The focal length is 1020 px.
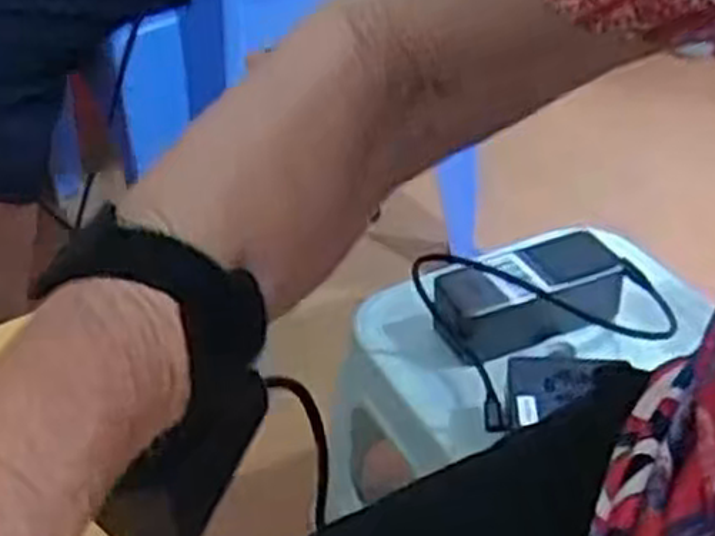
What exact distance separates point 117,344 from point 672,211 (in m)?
1.139

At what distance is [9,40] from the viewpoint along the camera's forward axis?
31.58 inches

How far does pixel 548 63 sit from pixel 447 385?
41.5 cm

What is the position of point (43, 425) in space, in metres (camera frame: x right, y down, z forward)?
(-0.071, 0.036, 0.225)

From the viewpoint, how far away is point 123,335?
0.817ft

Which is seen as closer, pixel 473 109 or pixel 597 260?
pixel 473 109

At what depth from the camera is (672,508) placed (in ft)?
1.202

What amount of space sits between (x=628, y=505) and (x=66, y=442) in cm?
22.0

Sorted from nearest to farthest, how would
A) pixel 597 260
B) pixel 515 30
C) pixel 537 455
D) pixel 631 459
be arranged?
pixel 515 30, pixel 631 459, pixel 537 455, pixel 597 260

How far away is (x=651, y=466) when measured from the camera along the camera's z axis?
379 mm

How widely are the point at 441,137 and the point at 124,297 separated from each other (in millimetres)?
146

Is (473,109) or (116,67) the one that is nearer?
(473,109)

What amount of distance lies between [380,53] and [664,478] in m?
0.177

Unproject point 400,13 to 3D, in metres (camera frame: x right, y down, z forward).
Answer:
(0.013, -0.081, 0.329)

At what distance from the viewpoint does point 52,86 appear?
852 mm

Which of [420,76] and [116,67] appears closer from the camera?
[420,76]

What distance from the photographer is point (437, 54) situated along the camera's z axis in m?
0.328

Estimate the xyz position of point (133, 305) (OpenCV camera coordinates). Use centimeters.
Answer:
(-5.7, 1.0, 25.4)

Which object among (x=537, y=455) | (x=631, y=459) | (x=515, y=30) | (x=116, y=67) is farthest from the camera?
(x=116, y=67)

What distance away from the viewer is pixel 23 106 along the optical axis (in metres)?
0.857

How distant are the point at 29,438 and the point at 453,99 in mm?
182

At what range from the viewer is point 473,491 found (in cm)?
48.8

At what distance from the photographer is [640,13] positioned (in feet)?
0.942
